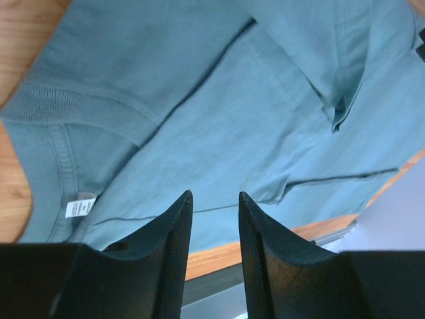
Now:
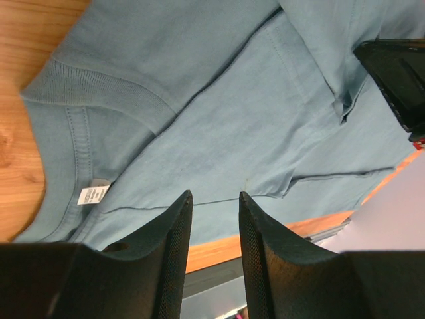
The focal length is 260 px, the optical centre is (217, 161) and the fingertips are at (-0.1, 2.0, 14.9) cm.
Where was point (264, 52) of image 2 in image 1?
[243, 62]
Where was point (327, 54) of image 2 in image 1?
[310, 60]
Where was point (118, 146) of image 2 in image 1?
[101, 160]
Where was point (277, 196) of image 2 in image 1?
[272, 202]
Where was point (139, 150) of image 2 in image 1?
[124, 163]
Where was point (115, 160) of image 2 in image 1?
[99, 173]
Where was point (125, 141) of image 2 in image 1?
[108, 154]
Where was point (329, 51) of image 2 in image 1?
[311, 57]
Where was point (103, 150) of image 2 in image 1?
[86, 164]
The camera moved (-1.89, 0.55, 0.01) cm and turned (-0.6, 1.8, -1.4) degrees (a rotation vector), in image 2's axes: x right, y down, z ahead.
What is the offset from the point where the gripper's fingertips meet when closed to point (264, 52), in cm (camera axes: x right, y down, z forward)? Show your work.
Match in image 1: (243, 62)
Lens distortion: small
Without the rotation = (243, 62) rotated by (0.6, -1.8, 1.4) degrees = (237, 60)
Shift in x = 237 − 264 = -27 px
Pixels from centre = 237 − 217 = 20 px
Depth = (focal length × move right − pixels from centre × move ahead) / shift = (260 × (-1.89) − 20 × 0.01) / (-27) = (-491.4 − 0.2) / (-27) = -491.6 / (-27) = 18.2 cm
Right of the camera = (x − centre x) × depth / focal length = (264 − 217) × 18.2 / 260 = 3.3 cm
Down from the camera = (y − centre y) × depth / focal length = (52 − 161) × 18.2 / 260 = -7.6 cm
From the fingertips = (right, down, depth) − fingertips = (3.3, -7.6, 18.2) − (-0.1, 2.0, 14.9) = (3.4, -9.6, 3.3) cm
If I closed now, would that point be between the fingertips? no
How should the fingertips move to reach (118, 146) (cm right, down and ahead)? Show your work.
Match in image 1: (101, 160)
Lens distortion: small
Without the rotation = (101, 160) rotated by (0.6, -1.8, 1.4) degrees = (91, 154)
Shift in x = 91 − 118 = -27 px
Pixels from centre = 91 − 217 = -126 px
Depth = (focal length × move right − pixels from centre × move ahead) / shift = (260 × (-1.89) − (-126) × 0.01) / (-27) = (-491.4 − (-1.26)) / (-27) = -490.14 / (-27) = 18.2 cm
Right of the camera = (x − centre x) × depth / focal length = (118 − 217) × 18.2 / 260 = -6.9 cm
Down from the camera = (y − centre y) × depth / focal length = (146 − 161) × 18.2 / 260 = -1.1 cm
From the fingertips = (right, down, depth) − fingertips = (-6.9, -1.1, 18.2) − (-0.1, 2.0, 14.9) = (-6.8, -3.1, 3.3) cm
If I closed now, would that point be between the fingertips? no
